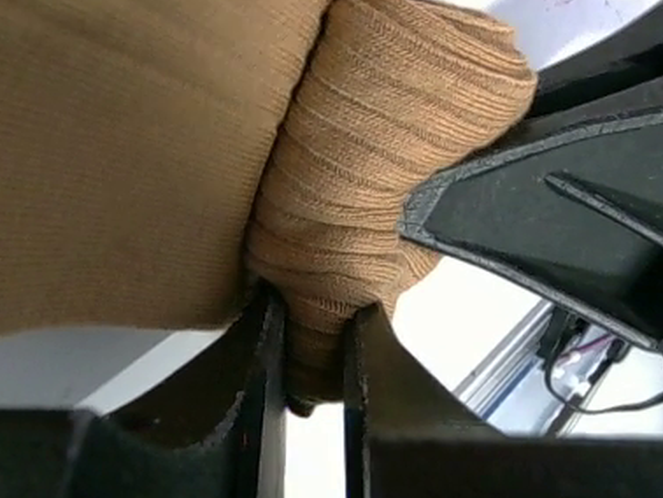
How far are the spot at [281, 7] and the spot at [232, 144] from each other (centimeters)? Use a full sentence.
The spot at [281, 7] and the spot at [232, 144] are 2.5 cm apart.
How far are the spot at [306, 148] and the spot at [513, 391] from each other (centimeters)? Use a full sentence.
The spot at [306, 148] and the spot at [513, 391] are 36.8 cm apart.
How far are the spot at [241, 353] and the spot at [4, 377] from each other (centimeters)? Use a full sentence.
The spot at [241, 353] and the spot at [4, 377] are 4.3 cm apart.
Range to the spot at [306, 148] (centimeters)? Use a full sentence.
The camera sees the spot at [306, 148] at a depth of 12.4 cm.
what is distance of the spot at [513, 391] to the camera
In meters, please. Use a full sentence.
The spot at [513, 391] appears at a camera distance of 0.451 m.
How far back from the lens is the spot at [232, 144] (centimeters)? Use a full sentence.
The camera sees the spot at [232, 144] at a depth of 12.1 cm.
